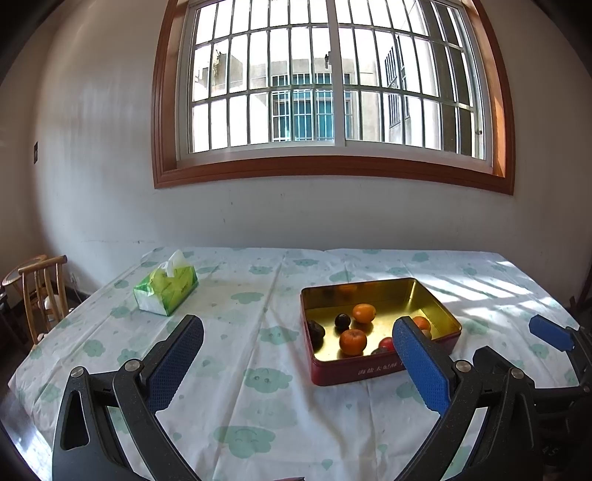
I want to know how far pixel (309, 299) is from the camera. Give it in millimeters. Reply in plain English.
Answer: Pixel (309, 299) sits 410 mm from the camera.
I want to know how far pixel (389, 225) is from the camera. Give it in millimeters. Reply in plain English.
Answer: Pixel (389, 225) sits 758 mm from the camera.
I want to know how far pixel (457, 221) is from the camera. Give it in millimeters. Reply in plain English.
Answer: Pixel (457, 221) sits 709 mm from the camera.
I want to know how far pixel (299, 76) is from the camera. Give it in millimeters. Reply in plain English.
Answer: Pixel (299, 76) sits 785 mm from the camera.
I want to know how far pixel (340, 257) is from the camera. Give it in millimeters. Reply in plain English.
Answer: Pixel (340, 257) sits 628 mm from the camera.
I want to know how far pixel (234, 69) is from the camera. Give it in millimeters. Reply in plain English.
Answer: Pixel (234, 69) sits 791 mm from the camera.
